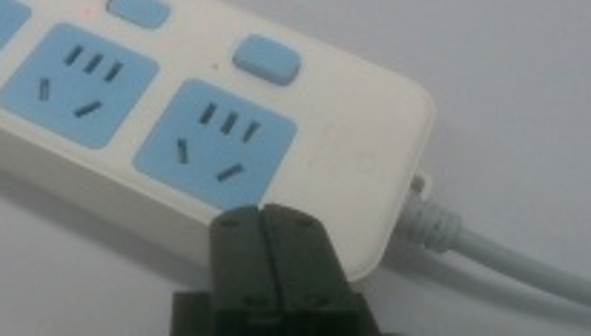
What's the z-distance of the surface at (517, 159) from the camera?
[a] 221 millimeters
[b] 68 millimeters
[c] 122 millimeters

[a]

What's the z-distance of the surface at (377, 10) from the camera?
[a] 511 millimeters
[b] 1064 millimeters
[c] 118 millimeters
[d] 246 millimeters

[d]

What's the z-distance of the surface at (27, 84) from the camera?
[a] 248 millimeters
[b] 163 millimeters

[b]

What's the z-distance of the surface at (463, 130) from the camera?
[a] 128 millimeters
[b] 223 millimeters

[b]

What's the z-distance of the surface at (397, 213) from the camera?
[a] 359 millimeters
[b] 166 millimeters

[b]

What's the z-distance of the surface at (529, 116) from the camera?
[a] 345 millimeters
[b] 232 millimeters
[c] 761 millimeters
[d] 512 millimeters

[b]

